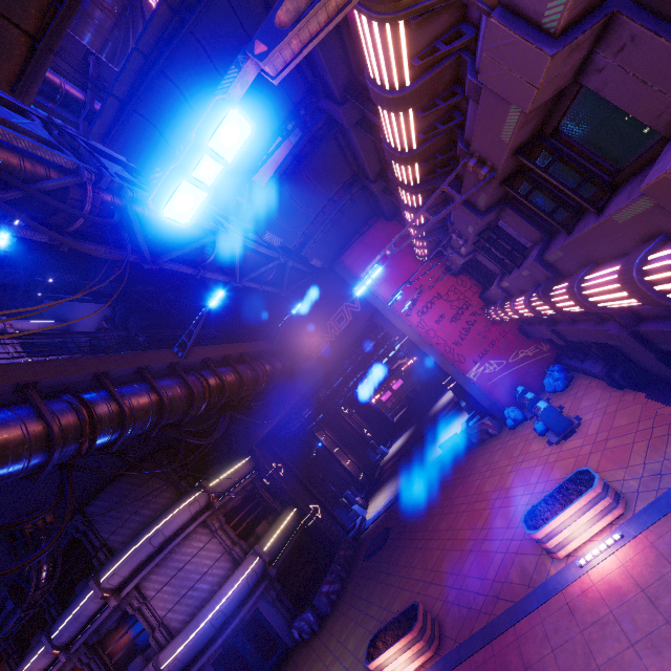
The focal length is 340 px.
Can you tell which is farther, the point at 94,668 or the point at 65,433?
the point at 94,668

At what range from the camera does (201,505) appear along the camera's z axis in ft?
59.8

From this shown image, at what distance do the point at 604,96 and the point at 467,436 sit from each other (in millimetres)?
17478

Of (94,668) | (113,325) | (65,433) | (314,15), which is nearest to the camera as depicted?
(314,15)

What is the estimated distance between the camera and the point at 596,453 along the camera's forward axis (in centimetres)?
1005

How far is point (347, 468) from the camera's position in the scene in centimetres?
3088

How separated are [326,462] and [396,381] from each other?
139 feet

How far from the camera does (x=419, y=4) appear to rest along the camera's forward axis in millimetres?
3578

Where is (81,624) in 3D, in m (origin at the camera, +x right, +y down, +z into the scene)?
(-12.47, 14.17, 16.45)

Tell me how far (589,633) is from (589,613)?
0.38 metres

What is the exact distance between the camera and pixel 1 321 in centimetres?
442

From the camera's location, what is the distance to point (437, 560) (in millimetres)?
12469

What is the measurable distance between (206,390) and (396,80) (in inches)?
490

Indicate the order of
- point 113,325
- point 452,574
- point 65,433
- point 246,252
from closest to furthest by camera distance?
1. point 65,433
2. point 452,574
3. point 246,252
4. point 113,325

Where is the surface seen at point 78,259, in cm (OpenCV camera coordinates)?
(-1128, -333, 1470)

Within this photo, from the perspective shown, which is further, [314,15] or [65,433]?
[65,433]

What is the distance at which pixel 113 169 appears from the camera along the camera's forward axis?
901 cm

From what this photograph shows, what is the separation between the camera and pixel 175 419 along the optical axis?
12.8 meters

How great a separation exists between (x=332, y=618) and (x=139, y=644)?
32.8 feet

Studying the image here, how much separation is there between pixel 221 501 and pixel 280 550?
4552 millimetres

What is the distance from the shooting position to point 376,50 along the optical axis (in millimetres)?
4391

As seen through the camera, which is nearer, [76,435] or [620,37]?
[620,37]

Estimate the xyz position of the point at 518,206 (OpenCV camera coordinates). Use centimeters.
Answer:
(413, -292, 758)
